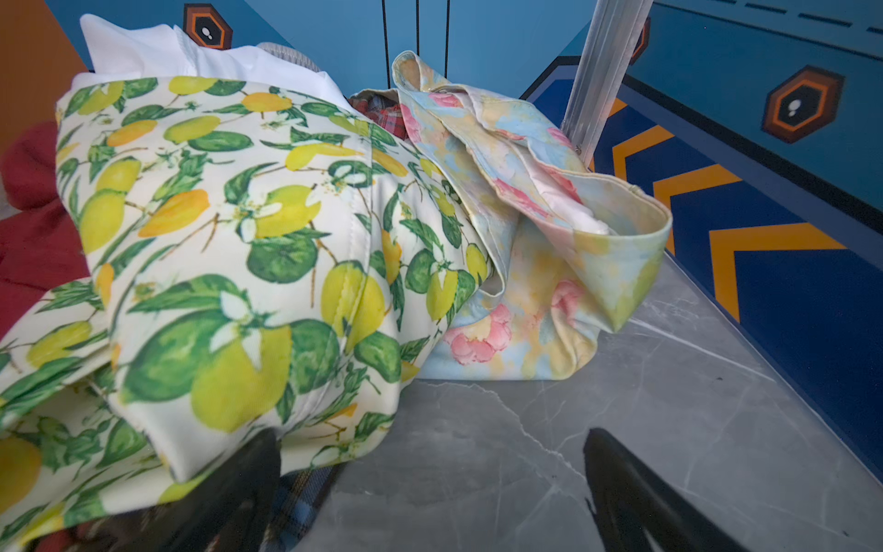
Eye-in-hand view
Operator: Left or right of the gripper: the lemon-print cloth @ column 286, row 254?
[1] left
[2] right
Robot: [1]
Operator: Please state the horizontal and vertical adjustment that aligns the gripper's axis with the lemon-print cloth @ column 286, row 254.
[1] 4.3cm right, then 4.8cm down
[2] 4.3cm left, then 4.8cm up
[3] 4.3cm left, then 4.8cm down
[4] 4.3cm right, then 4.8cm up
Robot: [2]
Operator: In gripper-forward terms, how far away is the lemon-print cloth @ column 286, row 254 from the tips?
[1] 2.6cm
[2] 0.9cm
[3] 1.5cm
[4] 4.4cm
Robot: [1]
